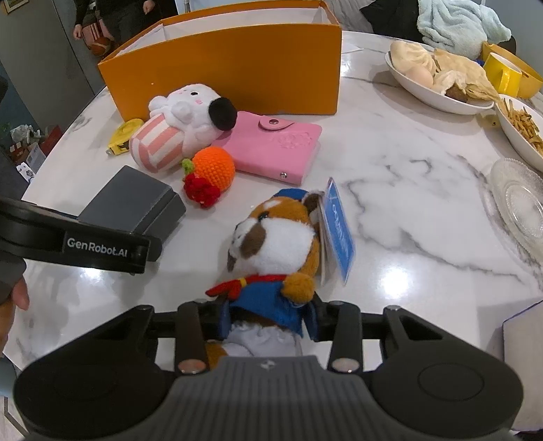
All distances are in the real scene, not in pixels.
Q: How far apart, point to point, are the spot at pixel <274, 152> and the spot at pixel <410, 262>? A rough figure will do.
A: 16 cm
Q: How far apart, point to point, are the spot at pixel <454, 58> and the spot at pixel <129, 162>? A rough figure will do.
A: 55 cm
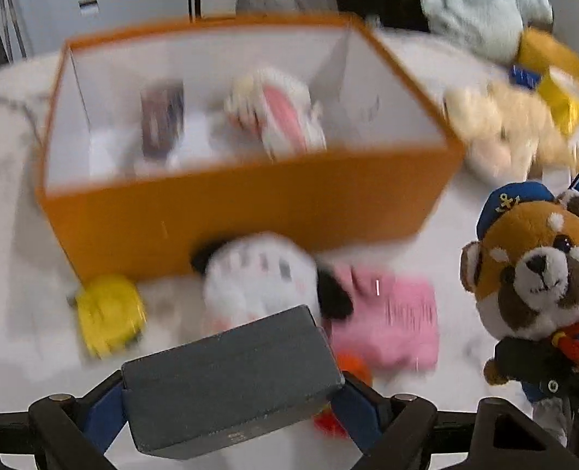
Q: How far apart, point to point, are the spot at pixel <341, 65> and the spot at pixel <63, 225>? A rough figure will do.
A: 33 cm
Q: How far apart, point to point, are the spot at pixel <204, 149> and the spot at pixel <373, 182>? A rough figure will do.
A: 18 cm
